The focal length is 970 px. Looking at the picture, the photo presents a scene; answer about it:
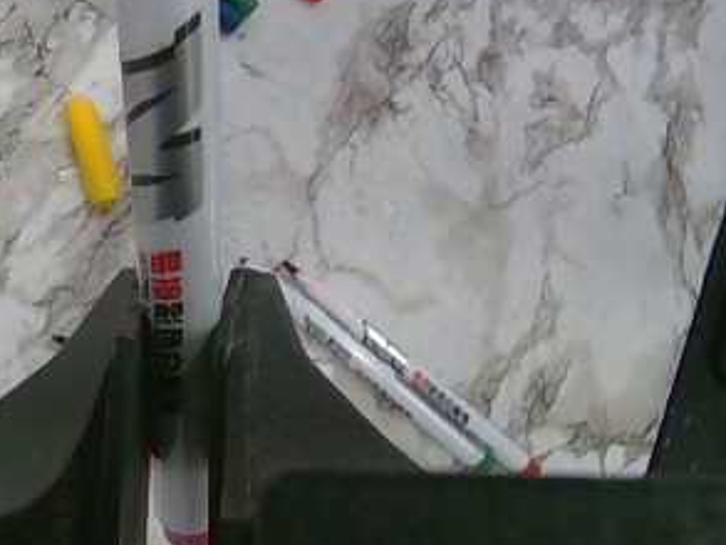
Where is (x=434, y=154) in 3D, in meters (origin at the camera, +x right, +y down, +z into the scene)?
(0.032, -0.055, 0.454)

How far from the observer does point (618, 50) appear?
0.56m

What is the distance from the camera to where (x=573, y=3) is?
1.799 feet

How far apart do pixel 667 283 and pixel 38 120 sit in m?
0.32

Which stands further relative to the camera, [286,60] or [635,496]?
[286,60]

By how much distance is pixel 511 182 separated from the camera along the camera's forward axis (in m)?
0.47

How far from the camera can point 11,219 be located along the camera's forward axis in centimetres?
33.3

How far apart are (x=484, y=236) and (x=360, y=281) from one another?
75 mm

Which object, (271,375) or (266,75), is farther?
(266,75)

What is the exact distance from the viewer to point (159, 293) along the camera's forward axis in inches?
4.35

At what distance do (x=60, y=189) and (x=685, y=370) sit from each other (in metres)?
0.31

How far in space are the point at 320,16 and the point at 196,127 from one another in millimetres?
363

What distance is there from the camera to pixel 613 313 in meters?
0.48

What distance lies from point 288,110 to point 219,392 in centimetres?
30.9

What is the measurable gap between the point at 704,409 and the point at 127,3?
1.485 feet

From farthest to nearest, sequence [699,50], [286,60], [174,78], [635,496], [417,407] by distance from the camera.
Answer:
[699,50], [286,60], [417,407], [174,78], [635,496]

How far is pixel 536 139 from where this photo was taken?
1.620 ft

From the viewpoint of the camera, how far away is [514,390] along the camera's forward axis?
433 millimetres

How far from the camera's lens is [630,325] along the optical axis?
485mm

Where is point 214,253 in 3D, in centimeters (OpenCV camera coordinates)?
(-1.7, -0.2, 11.1)

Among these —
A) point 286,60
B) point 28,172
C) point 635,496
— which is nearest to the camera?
point 635,496

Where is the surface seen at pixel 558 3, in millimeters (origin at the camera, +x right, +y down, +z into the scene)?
(107, -149, 542)

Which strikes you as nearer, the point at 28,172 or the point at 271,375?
the point at 271,375
